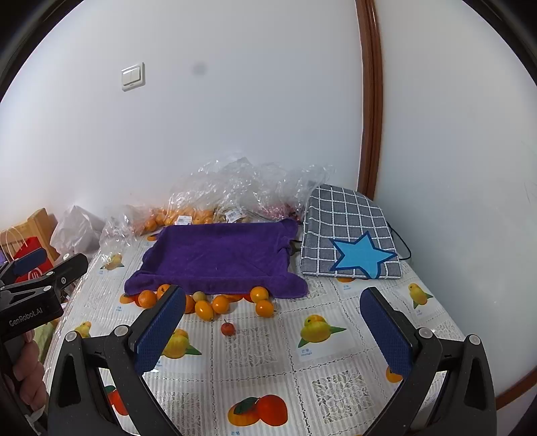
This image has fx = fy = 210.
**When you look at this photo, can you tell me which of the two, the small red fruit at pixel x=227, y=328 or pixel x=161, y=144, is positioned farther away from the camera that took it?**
Pixel x=161, y=144.

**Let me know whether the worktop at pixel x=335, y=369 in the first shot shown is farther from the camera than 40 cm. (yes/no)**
No.

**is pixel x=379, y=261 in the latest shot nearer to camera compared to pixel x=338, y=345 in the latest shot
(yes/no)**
No.

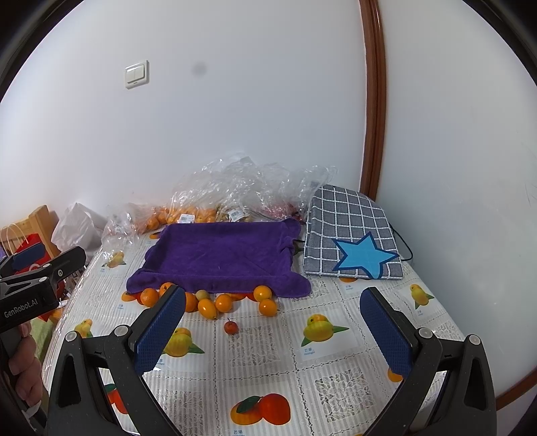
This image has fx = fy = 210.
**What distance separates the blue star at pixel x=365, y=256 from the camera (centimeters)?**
44.9 cm.

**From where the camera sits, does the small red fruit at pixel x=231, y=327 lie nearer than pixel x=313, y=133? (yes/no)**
Yes.

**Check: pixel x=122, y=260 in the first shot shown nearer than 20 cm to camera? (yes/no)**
No.

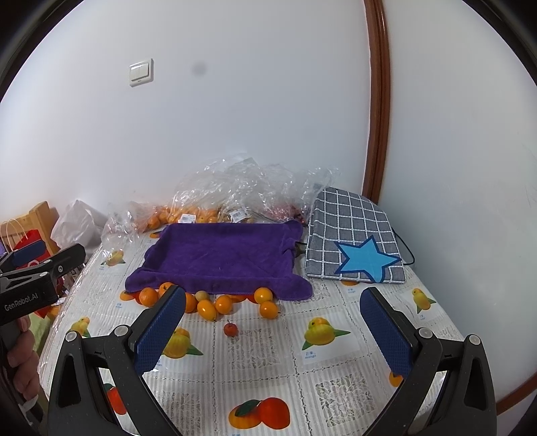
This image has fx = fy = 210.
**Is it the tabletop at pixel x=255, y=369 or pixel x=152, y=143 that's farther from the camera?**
Pixel x=152, y=143.

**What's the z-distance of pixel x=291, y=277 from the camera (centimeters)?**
38.2 cm.

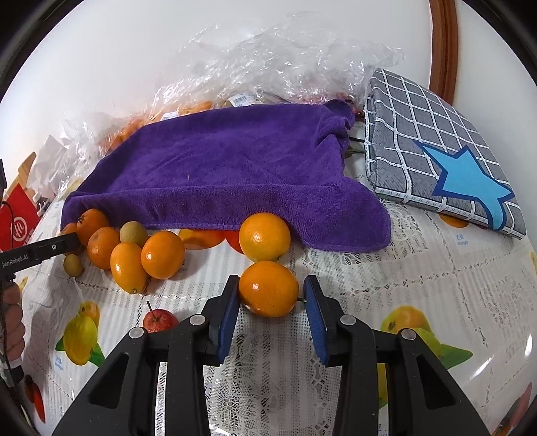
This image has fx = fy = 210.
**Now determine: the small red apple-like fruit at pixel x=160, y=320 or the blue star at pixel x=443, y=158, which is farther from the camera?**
The blue star.

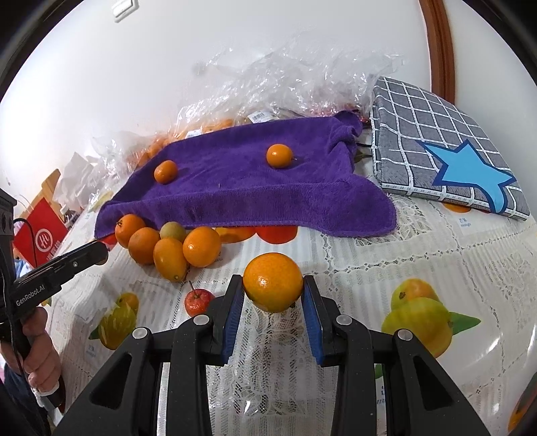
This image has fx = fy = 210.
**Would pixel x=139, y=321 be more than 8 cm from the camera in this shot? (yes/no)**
Yes.

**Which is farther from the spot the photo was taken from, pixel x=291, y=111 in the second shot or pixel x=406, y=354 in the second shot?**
Pixel x=291, y=111 in the second shot.

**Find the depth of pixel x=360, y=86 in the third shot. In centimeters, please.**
55.6 cm.

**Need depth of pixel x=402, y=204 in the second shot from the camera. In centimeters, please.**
58.5 cm.

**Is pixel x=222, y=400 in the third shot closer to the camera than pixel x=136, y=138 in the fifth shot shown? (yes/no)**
Yes.

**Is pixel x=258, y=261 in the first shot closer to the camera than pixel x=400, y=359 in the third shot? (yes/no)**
No.

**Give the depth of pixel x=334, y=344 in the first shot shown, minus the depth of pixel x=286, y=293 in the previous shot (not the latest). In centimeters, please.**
19.2 cm.

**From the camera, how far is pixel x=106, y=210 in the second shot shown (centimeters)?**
64.6 cm.

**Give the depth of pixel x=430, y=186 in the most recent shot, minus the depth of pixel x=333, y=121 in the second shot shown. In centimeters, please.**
-46.7 cm.

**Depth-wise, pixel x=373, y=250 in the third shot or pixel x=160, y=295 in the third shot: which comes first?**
Pixel x=160, y=295 in the third shot.

